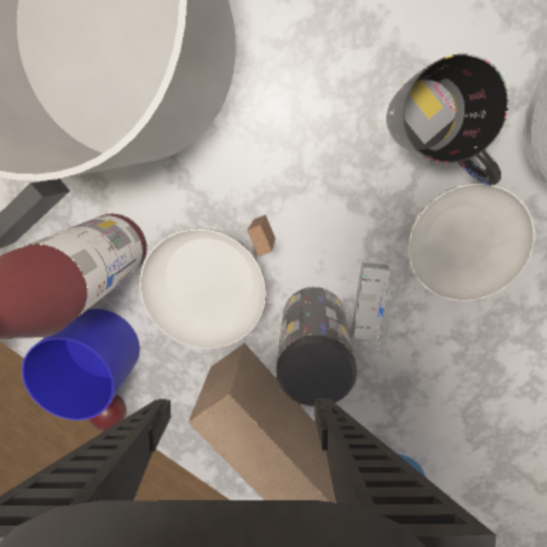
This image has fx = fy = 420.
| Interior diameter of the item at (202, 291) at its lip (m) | 0.124 m |
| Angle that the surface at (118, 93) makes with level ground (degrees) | 0 degrees |
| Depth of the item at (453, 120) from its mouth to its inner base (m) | 0.092 m |
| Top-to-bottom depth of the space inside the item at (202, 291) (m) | 0.031 m |
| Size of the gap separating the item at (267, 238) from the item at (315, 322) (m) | 0.060 m |
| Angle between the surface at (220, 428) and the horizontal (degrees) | 0 degrees |
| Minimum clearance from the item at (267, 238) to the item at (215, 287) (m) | 0.009 m |
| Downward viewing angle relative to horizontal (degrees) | 71 degrees |
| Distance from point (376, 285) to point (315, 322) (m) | 0.096 m |
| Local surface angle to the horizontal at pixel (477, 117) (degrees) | 87 degrees |
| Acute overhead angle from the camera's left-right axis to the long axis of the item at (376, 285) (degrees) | 85 degrees |
